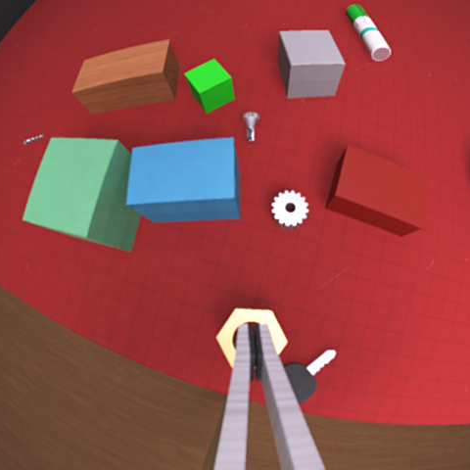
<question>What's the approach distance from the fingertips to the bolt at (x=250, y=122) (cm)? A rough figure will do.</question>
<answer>9</answer>
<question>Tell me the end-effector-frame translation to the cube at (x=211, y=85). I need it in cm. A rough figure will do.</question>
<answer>2 left, 12 up and 9 forward</answer>
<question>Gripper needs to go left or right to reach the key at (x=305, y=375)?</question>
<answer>right</answer>
